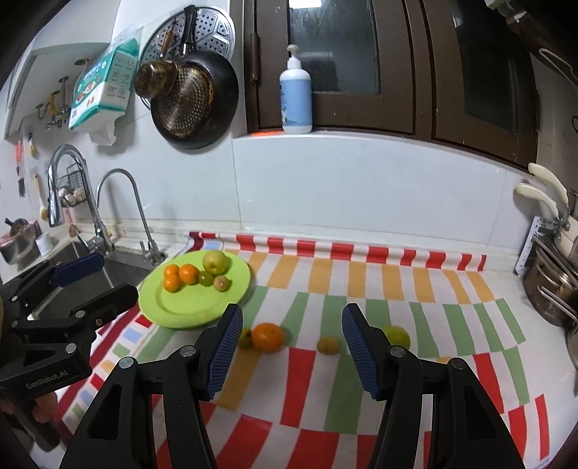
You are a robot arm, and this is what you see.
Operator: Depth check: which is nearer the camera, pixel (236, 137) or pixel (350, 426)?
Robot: pixel (350, 426)
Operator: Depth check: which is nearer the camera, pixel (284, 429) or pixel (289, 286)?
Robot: pixel (284, 429)
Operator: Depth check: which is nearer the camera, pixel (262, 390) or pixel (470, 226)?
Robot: pixel (262, 390)
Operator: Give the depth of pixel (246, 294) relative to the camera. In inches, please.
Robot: approximately 14.8in
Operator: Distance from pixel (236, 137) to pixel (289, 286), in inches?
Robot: approximately 12.5in
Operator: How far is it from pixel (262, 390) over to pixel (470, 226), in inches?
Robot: approximately 19.5in
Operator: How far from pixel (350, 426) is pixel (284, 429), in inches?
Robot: approximately 2.8in
